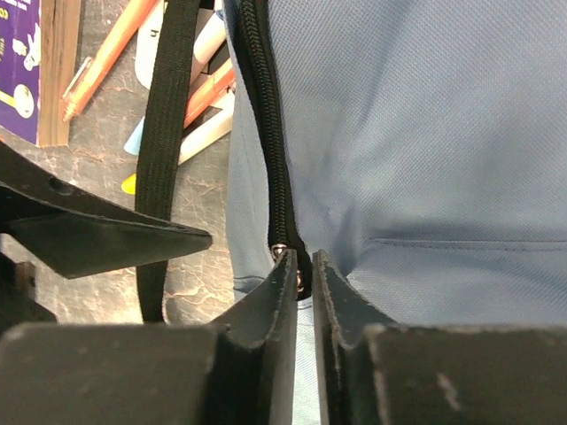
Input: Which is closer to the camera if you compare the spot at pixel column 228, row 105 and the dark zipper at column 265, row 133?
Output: dark zipper at column 265, row 133
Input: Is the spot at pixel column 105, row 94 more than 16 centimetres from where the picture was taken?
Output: yes
